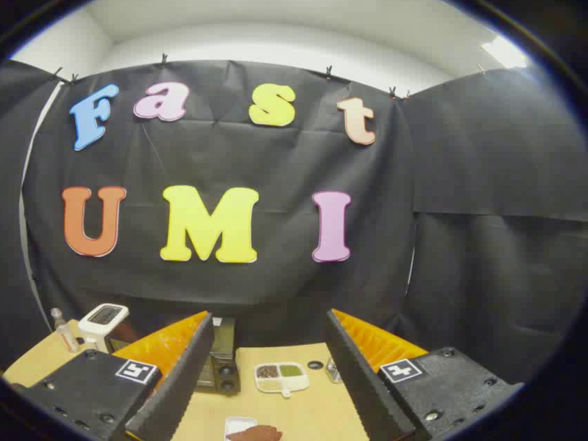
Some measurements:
From where the picture was taken, the toaster oven @ (x=221, y=360) is about 374 mm away.
The white dish @ (x=281, y=378) has a depth from the camera of 501 mm.
Looking through the camera, the white scale @ (x=103, y=320) is about 447 mm away.
Along the camera's viewing axis, the spot at pixel (x=134, y=197) is 680 mm out.
